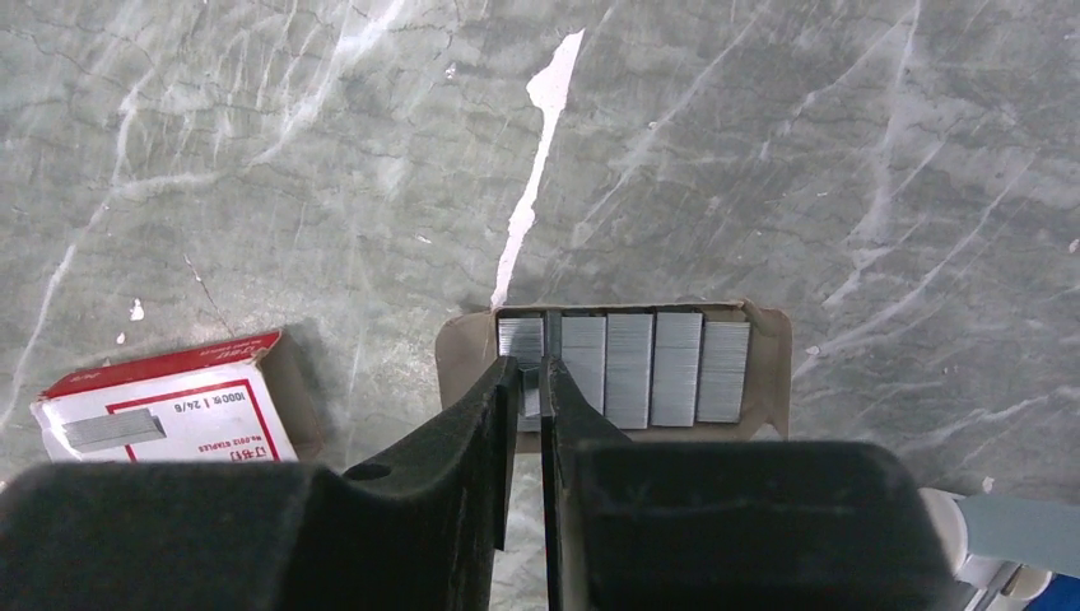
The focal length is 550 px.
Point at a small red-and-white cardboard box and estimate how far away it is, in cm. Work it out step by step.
Pixel: (200, 404)
Edges: (45, 445), (303, 391)
Apparent size = sqrt((303 - 45)^2 + (445 - 391)^2) = 264 px
True size ≈ 7.1 cm
Depth = focal length * true size / apparent size = 550 * 7.1 / 264 = 14.8 cm
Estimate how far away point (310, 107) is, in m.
0.14
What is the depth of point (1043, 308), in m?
0.16
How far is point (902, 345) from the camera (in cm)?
15.9
